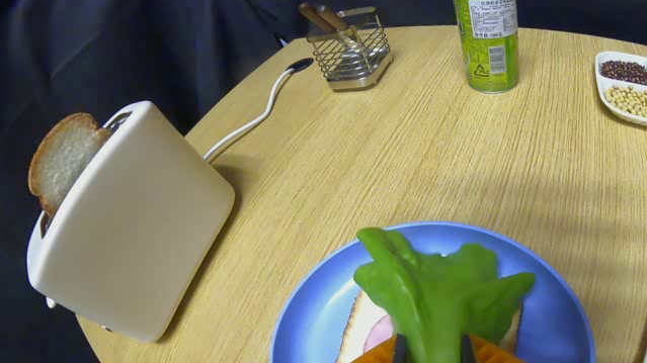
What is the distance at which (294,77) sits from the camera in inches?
22.95

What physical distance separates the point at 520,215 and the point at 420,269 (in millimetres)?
113

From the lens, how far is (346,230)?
28.9cm

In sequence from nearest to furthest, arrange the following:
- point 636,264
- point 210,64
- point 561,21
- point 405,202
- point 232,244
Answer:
1. point 636,264
2. point 405,202
3. point 232,244
4. point 561,21
5. point 210,64

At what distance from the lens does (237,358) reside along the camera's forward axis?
24.3 centimetres

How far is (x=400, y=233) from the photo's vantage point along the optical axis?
224mm

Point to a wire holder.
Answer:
[349,52]

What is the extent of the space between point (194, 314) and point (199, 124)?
442mm

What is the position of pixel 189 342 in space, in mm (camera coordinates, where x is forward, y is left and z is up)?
(276, 147, -171)

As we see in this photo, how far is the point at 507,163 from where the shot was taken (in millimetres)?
262

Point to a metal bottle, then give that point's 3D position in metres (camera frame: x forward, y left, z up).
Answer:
(486, 20), at (0.259, -0.141, 0.184)

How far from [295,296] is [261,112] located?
0.387 meters

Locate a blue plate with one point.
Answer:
[557, 325]

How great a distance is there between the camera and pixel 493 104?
323mm

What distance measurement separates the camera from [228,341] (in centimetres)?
25.9

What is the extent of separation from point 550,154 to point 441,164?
10.3 centimetres

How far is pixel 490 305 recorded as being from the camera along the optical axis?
0.484 ft

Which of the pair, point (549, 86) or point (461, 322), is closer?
point (461, 322)

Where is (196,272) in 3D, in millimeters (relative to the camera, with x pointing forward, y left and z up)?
(334, 145, -106)

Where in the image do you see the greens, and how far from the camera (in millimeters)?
(435, 303), 148 millimeters

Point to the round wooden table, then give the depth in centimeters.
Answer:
(482, 163), 27.5 centimeters

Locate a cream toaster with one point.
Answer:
[133, 224]

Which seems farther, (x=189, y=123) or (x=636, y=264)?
(x=189, y=123)
